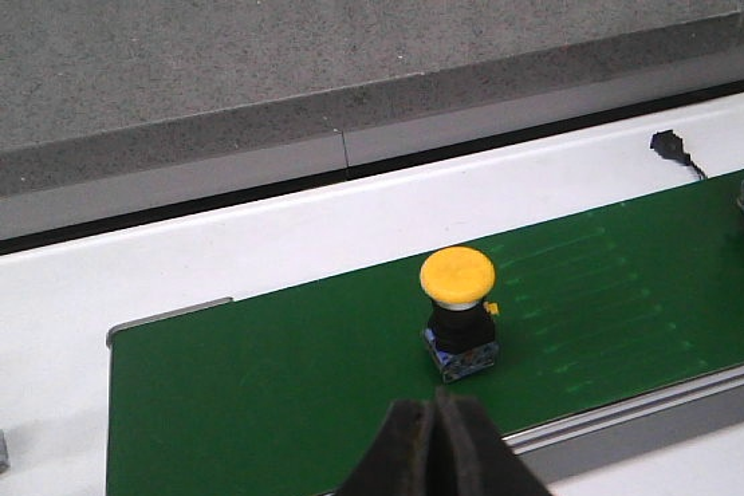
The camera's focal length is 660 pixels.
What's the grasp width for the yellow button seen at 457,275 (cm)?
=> That'd be about 3.6cm.
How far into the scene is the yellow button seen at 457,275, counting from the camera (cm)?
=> About 31.4cm.
